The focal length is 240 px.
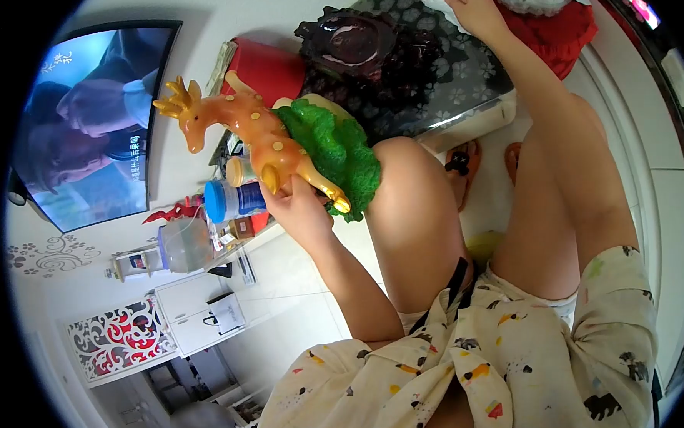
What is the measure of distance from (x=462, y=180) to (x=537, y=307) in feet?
1.687

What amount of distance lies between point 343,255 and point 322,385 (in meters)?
0.170

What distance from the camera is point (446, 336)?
278 millimetres

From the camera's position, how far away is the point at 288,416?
0.192m

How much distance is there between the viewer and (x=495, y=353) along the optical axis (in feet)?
0.619

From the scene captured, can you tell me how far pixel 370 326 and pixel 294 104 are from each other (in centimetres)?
34.2

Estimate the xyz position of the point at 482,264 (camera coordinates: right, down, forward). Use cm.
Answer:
(30.7, 11.0, 44.6)

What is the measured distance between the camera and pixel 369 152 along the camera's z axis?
302 millimetres

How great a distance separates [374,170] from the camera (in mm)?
309

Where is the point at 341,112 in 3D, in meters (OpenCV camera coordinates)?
(-0.005, -0.194, 0.423)

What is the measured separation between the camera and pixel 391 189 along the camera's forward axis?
1.056 feet

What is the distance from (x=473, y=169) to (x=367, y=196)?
0.484m

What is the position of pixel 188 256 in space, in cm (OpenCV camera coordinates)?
(-89.0, 23.0, 113.5)

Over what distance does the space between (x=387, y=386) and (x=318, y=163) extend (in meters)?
0.275

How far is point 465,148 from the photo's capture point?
0.650 metres

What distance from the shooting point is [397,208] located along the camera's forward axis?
322 mm

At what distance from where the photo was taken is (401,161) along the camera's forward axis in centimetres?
31.6
